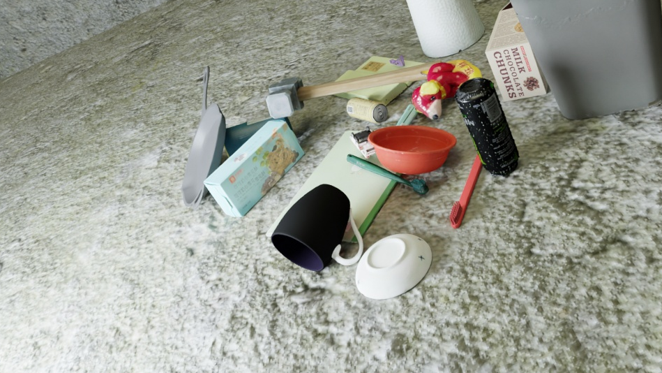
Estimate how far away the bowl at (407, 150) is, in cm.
94.3
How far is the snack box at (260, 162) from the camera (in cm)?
110.1
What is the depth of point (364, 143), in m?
1.01
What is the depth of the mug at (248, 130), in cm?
120.5
